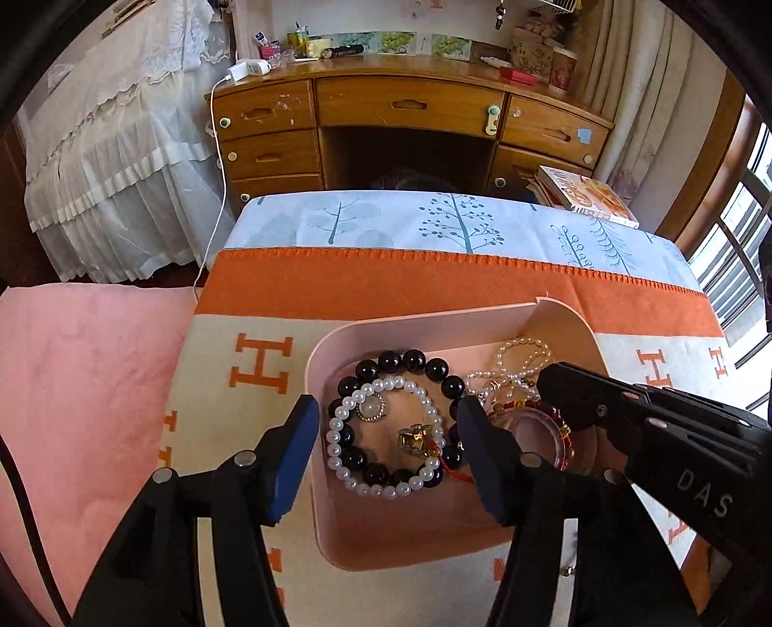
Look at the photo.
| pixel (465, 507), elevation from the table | 0.0 centimeters. |
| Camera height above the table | 18.3 centimeters. |
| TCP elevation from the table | 5.4 centimeters. |
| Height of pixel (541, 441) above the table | 2.3 centimeters. |
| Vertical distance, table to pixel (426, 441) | 1.7 centimeters. |
